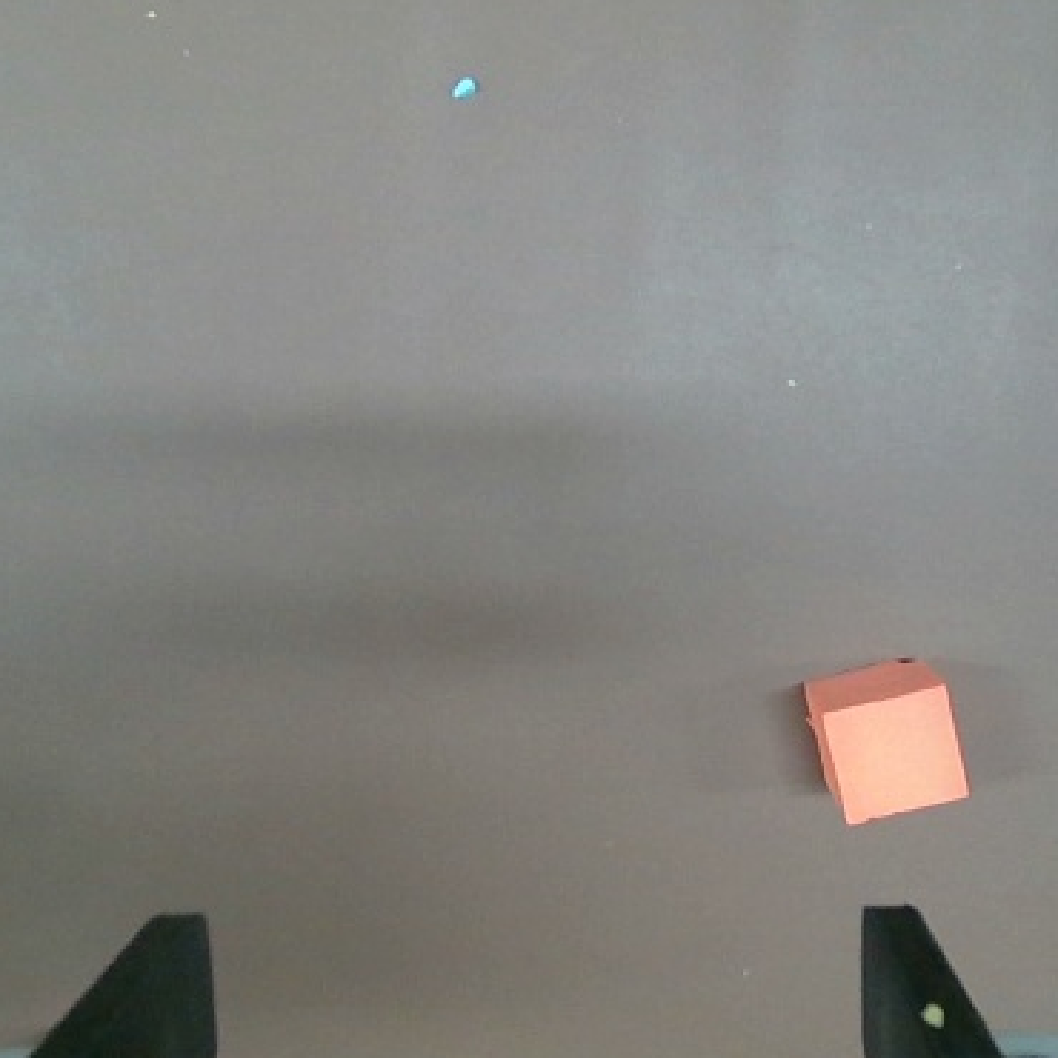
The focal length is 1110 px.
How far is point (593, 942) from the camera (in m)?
0.621
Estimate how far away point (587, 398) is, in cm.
57.8
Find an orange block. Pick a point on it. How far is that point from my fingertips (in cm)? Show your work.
Where the fingertips would meet: pixel (540, 924), depth ≈ 16.4 cm
Orange block: pixel (882, 719), depth ≈ 53.6 cm
Forward = object depth - fingertip depth = 53.6 - 16.4 = 37.2 cm
Right of the fingertips ≈ 14.1 cm
Down from the fingertips ≈ 3.6 cm
Total distance = sqrt(forward^2 + right^2 + down^2) = sqrt(37.2^2 + 14.1^2 + 3.6^2) = 39.9 cm
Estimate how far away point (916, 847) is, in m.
0.608
